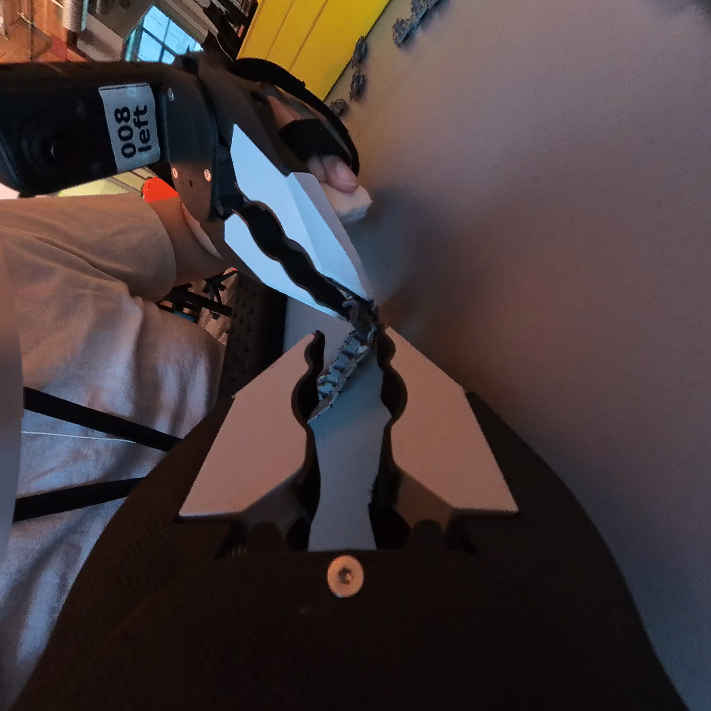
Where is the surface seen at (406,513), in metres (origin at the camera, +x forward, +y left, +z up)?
(0.072, -0.012, -0.037)

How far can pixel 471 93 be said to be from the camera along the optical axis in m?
0.183

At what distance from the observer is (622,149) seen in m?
0.111

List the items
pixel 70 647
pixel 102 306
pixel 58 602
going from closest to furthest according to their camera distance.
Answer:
1. pixel 70 647
2. pixel 58 602
3. pixel 102 306

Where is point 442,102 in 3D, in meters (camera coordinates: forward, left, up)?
(0.203, -0.056, 0.161)

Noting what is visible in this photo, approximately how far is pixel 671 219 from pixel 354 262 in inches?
4.20

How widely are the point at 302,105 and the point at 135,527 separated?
206mm

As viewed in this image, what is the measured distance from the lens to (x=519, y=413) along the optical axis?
110 millimetres

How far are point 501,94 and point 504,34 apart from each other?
45mm

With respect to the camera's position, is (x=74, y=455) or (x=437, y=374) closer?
(x=437, y=374)

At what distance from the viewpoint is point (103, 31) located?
15.458 feet

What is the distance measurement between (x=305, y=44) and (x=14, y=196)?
5.930 meters

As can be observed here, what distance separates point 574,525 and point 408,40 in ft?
1.199

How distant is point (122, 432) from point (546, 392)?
0.302 meters

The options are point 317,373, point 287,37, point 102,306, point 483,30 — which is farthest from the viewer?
point 287,37

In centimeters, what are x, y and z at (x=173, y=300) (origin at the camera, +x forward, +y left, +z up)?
(243.3, 142.6, 42.7)

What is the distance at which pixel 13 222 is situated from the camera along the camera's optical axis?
10.96 inches

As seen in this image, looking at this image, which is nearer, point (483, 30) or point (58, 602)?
point (483, 30)

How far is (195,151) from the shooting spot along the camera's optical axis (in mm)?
170

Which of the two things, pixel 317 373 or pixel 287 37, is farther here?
pixel 287 37

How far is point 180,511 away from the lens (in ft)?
0.206

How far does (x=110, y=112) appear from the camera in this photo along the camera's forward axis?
153 mm

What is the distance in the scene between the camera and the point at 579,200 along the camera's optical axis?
0.117 meters
